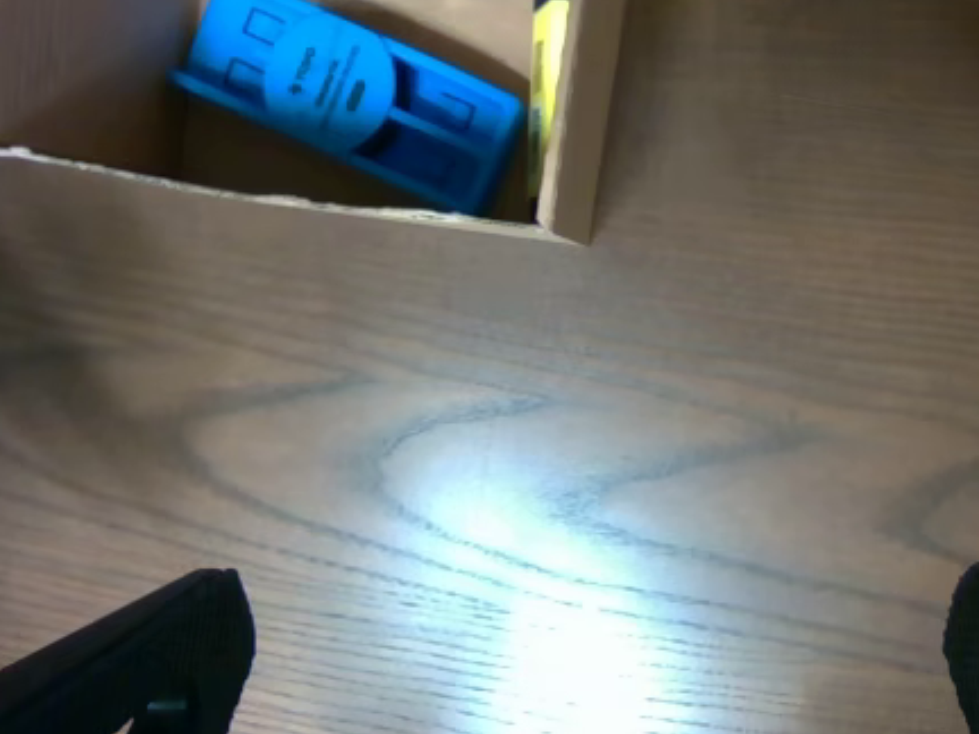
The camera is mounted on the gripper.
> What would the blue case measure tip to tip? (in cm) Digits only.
14.4
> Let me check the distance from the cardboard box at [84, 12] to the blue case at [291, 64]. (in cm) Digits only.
6.9
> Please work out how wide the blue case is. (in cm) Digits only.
4.9
